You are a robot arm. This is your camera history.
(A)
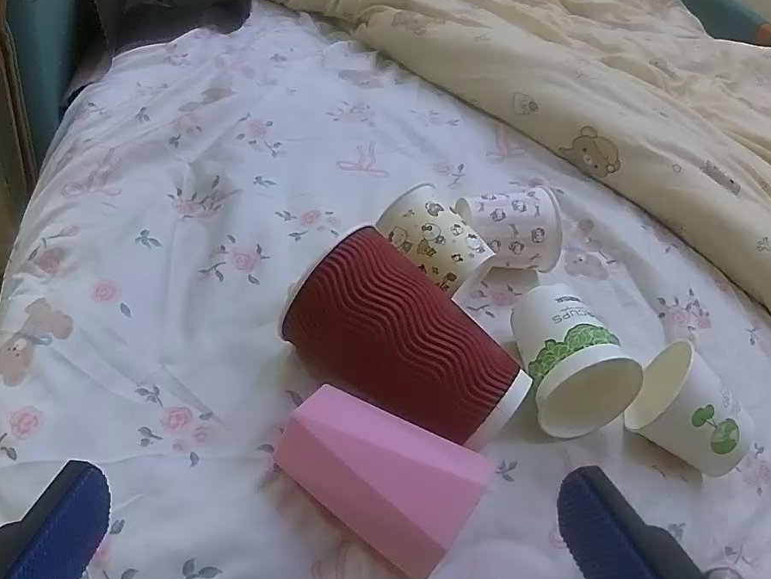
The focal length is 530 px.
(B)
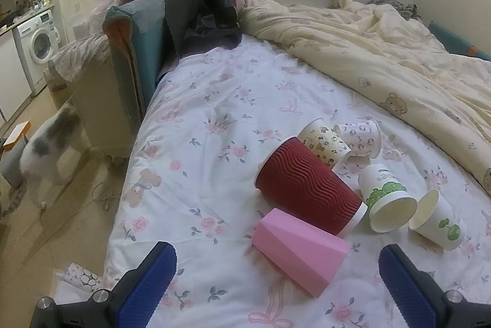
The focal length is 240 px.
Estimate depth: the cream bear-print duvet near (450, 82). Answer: Approximately 62.8cm.
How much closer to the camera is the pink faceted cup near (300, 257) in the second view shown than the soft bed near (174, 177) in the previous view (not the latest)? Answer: 19.7cm.
